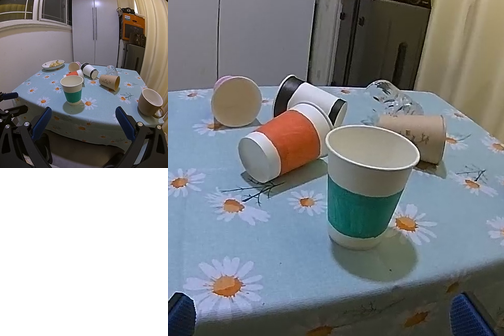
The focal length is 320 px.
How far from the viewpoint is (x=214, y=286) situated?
0.219 m

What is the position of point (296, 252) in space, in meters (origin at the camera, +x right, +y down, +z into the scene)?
(-0.033, 0.071, 0.264)

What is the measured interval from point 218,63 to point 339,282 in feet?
5.275

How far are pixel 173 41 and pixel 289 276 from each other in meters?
1.607

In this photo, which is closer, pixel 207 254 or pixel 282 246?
pixel 207 254

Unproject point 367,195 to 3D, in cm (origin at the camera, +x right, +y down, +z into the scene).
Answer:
(2.3, 2.0, 23.9)

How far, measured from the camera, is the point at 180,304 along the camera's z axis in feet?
0.296

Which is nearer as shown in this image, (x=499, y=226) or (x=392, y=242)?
(x=392, y=242)

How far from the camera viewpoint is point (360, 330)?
0.262 m

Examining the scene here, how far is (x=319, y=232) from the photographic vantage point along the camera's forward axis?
290 mm

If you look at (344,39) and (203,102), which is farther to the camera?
(344,39)

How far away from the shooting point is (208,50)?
1.514 meters

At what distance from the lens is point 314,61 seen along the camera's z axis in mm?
1730

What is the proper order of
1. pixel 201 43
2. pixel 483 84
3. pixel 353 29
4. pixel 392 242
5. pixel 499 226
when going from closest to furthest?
pixel 392 242
pixel 499 226
pixel 483 84
pixel 353 29
pixel 201 43

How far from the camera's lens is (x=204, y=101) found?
53.0 centimetres

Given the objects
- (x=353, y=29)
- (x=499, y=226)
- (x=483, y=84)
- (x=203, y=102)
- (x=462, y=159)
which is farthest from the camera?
(x=353, y=29)

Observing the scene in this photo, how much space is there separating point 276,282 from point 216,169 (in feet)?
0.586

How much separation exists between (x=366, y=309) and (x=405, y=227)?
9.9 centimetres

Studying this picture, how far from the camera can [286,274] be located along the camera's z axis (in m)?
0.242

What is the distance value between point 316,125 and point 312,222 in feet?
0.367

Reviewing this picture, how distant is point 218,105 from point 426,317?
382 millimetres

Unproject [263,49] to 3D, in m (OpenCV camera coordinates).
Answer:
(-0.379, -0.650, 1.617)

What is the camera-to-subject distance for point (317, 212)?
0.313 metres
